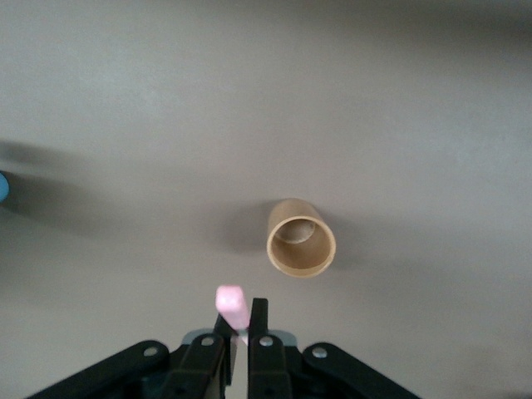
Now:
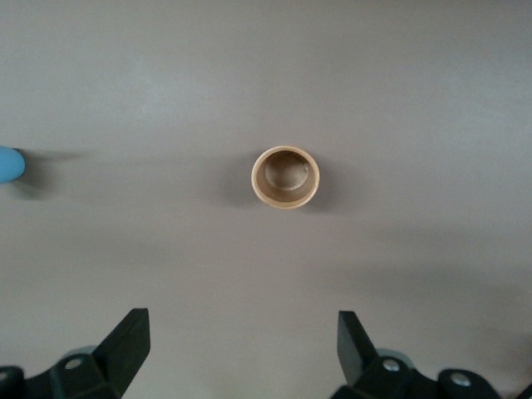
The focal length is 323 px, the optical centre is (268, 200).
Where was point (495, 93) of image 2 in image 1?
[497, 170]
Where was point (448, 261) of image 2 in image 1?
[437, 321]
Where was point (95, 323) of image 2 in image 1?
[73, 359]
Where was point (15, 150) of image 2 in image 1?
[1, 172]
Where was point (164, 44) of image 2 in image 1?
[179, 82]
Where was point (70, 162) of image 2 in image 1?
[63, 191]
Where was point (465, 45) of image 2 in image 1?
[475, 122]
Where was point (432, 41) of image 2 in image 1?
[446, 115]
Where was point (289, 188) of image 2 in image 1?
[294, 241]
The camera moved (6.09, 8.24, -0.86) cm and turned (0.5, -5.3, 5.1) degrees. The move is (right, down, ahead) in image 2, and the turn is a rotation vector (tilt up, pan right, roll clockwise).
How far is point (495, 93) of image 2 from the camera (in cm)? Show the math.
In image 1: (497, 170)
Lens distortion: small
Corrected for the turn = (497, 170) rotated by (-0.5, 5.3, -5.1) degrees = (541, 148)
Disparity in y = 148 - 93 = 55 px
Pixels from centre = 148 - 200 = -52 px
Depth = (focal length · move down - pixels from centre · move ahead) / disparity = (323 · 8.24 - (-52) · (-0.86)) / 55 = (2661.52 - 44.72) / 55 = 2616.8 / 55 = 47.6 cm
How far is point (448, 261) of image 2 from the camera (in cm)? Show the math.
In image 1: (437, 321)
Lens distortion: small
Corrected for the turn = (437, 321) rotated by (-0.5, 5.3, -5.1) degrees = (489, 313)
Disparity in y = 313 - 261 = 52 px
Pixels from centre = 313 - 200 = 113 px
Depth = (focal length · move down - pixels from centre · move ahead) / disparity = (323 · 8.24 - 113 · (-0.86)) / 52 = (2661.52 - (-97.18)) / 52 = 2758.7 / 52 = 53.1 cm
